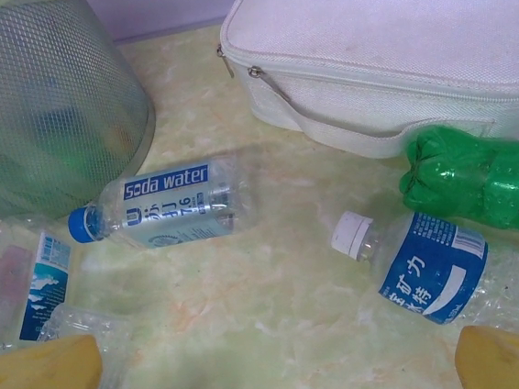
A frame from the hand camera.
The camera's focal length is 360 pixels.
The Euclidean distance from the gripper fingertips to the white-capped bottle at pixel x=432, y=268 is 5.9 in.
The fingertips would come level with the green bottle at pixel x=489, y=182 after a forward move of 5.6 in.
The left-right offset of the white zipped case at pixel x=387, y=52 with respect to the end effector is 3.1 in right.
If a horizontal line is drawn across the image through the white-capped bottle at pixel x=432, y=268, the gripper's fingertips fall below it.
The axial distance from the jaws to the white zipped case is 7.8 in.
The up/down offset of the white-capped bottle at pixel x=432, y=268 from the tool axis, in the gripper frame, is 1.9 in down.
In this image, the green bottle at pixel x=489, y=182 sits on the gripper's right.
